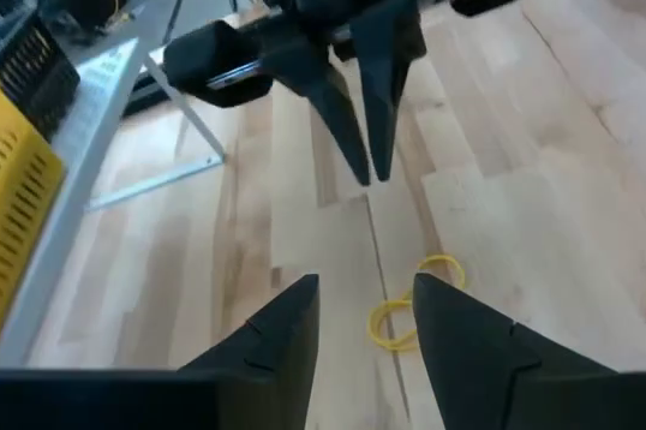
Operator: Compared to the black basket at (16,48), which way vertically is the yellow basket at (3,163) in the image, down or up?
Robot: down
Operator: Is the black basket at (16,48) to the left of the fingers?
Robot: yes
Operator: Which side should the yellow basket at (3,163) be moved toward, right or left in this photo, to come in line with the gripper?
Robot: right
